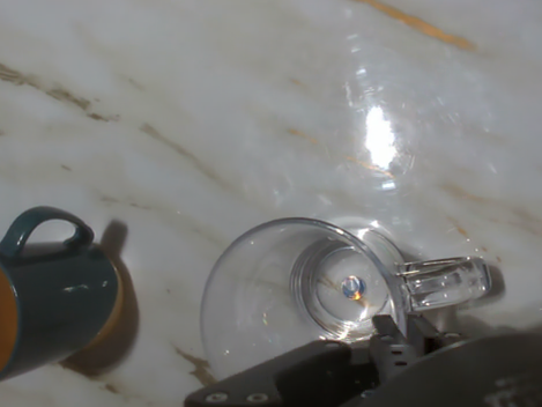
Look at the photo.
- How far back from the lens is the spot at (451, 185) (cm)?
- 32.5 centimeters
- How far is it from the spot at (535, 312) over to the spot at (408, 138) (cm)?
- 13.3 centimeters
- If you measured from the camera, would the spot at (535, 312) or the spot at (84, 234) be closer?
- The spot at (535, 312)
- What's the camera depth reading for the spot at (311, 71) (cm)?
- 35.7 centimeters
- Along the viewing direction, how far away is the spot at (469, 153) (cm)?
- 32.1 centimeters
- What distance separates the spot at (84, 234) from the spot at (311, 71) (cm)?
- 19.5 centimeters
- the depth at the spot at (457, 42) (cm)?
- 32.4 centimeters
